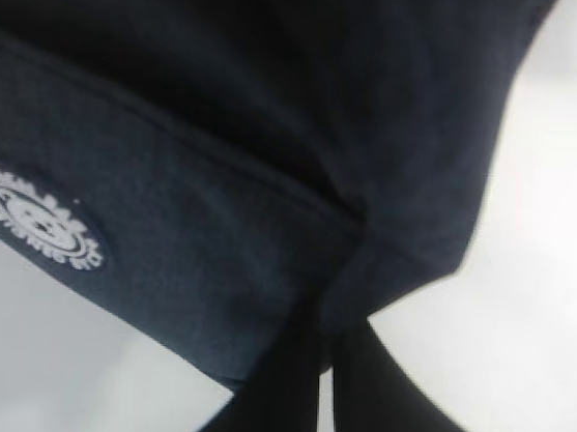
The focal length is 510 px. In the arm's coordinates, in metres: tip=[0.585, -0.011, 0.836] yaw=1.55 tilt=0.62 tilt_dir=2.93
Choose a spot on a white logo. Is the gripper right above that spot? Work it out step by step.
White logo: pixel (37, 221)
Spot straight below the gripper: (297, 346)
Error right in the picture ≈ -0.068 m
Error up in the picture ≈ 0.030 m
Picture right, in the arm's axes = (cos(yaw), sin(yaw)) = (cos(1.55), sin(1.55)) = (0.021, 1.000)
Picture up, in the arm's axes = (-sin(yaw), cos(yaw)) = (-1.000, 0.021)
Move = error right × picture right + error up × picture up = -0.068 × (0.021, 1.000) + 0.030 × (-1.000, 0.021) = (-0.031, -0.067) m
Goal = tip + move = (0.585, -0.011) + (-0.031, -0.067) = (0.554, -0.078) m
Distance to move = √((-0.031)² + (-0.067)²) = 0.074 m
Lined up (within 0.02 m)? 0.074 ≥ 0.02, so no
